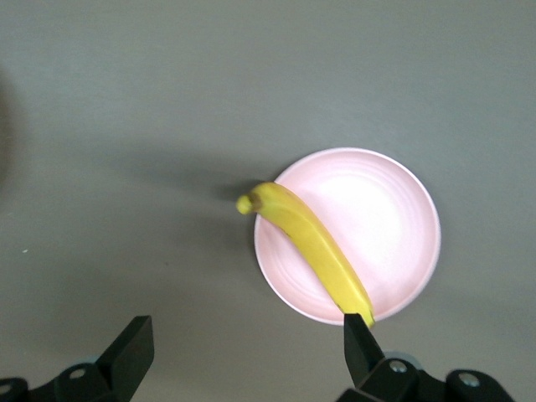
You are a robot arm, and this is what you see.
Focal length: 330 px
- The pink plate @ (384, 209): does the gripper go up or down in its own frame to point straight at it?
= up
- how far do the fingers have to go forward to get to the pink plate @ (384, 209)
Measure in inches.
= 7.6
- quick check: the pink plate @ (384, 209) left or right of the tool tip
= right
